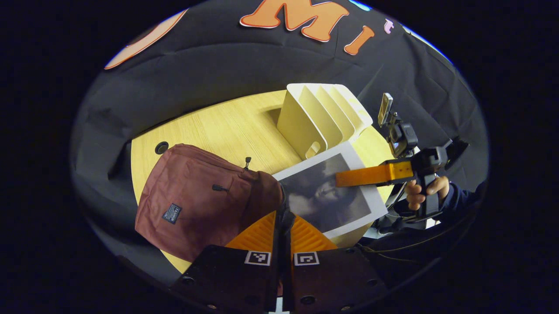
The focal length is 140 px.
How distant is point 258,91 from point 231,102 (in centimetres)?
13.5

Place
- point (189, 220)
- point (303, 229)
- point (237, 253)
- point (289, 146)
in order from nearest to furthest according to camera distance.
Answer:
point (237, 253) → point (303, 229) → point (189, 220) → point (289, 146)

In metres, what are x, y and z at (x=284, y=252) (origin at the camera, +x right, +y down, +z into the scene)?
(0.004, 0.069, 0.073)

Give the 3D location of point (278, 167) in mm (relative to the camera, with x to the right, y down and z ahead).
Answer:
(2, 26, 429)

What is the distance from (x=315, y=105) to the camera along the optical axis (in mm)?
417

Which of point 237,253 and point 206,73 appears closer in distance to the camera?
point 237,253

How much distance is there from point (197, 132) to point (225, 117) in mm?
129

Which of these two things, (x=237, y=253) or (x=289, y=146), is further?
(x=289, y=146)

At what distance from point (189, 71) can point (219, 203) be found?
0.406 meters

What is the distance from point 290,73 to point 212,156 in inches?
20.32

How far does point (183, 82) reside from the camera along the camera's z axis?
27.8 cm

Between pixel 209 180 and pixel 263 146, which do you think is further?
pixel 263 146

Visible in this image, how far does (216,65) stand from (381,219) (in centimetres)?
235.7

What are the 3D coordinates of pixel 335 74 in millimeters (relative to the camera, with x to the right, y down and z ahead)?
(321, -551, 601)

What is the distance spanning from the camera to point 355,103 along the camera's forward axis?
1.711 ft

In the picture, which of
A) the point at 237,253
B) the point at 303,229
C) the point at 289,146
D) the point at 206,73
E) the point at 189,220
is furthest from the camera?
the point at 289,146

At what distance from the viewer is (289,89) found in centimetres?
38.8

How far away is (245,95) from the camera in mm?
554

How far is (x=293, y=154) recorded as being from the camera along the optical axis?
1.550 feet

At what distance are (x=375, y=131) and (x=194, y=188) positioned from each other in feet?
3.345

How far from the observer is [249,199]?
279mm

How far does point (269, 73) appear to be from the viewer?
44.4cm

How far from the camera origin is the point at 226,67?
1.036ft
